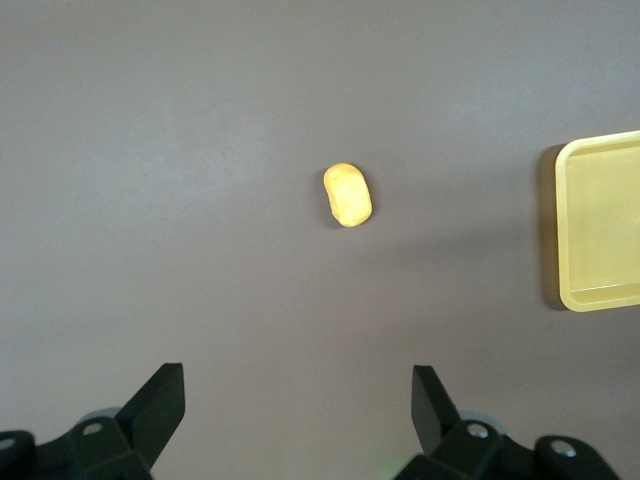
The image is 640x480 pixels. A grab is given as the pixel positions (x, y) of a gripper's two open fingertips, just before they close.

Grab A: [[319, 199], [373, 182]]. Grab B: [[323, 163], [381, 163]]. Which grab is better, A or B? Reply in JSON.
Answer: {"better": "A", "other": "slips"}

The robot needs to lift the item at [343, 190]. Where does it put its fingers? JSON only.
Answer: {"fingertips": [[322, 202], [373, 187]]}

